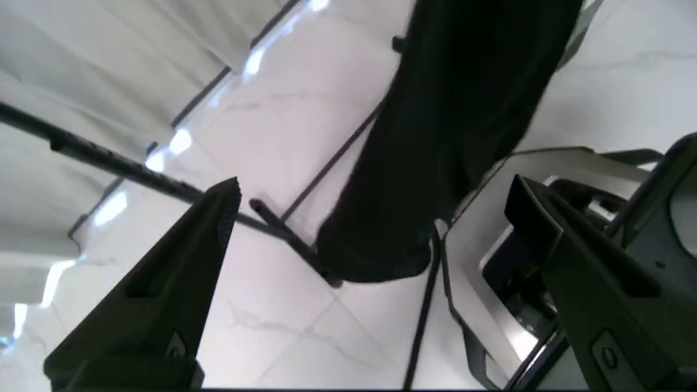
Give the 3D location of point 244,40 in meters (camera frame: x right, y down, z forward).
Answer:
(-0.385, -0.589, 1.328)

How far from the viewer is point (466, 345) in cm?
71.9

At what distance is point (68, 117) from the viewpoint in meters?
1.096

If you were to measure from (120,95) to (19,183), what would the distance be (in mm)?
425

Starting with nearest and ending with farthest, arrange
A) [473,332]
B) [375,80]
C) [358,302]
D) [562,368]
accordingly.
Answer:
[562,368] → [473,332] → [358,302] → [375,80]

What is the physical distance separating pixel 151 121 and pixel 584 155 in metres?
1.322

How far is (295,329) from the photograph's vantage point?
41.06 inches

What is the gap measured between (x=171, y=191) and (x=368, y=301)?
2.040 feet

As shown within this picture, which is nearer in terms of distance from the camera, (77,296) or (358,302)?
(358,302)

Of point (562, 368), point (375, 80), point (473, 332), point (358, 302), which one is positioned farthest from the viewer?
point (375, 80)

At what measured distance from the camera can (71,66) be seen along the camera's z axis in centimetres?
104.9

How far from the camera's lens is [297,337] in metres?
1.035

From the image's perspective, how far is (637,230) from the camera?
10.98 inches

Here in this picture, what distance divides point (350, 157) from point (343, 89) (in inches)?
10.05

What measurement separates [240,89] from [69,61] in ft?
1.701

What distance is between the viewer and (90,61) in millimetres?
1085

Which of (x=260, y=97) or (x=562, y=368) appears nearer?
(x=562, y=368)

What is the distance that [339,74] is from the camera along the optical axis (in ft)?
4.095

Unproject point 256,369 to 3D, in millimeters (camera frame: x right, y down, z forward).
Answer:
(-266, 510, 1041)

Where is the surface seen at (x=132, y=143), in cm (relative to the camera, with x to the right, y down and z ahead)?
(-78.0, -19.6, 128.0)

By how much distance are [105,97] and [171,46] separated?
277 mm

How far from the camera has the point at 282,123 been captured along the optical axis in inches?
49.40

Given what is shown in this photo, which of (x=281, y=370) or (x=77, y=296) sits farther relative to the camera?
(x=77, y=296)
